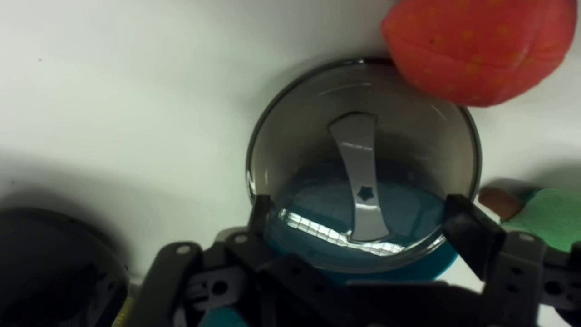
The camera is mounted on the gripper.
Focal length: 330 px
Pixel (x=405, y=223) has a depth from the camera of 15.7 centimeters.
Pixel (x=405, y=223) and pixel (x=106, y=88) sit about 15.5 centimeters from each other.
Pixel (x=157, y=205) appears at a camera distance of 21.2 centimeters.
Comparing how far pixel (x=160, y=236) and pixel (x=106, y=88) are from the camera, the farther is pixel (x=160, y=236).
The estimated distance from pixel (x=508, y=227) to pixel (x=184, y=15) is 19.8 centimeters.
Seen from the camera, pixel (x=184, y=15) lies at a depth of 13.6 centimeters.
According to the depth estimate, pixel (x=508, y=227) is 18.7 centimeters from the camera.
